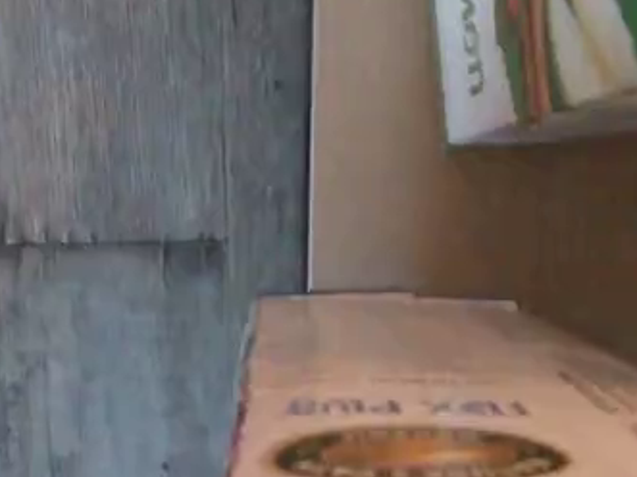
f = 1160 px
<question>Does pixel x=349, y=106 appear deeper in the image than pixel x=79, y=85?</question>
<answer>nope</answer>
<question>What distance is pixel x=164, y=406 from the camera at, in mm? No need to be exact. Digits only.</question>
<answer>406</answer>
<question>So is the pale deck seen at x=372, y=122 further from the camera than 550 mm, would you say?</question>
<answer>nope</answer>
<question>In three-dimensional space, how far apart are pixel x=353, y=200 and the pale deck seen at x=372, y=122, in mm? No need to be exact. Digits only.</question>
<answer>23</answer>
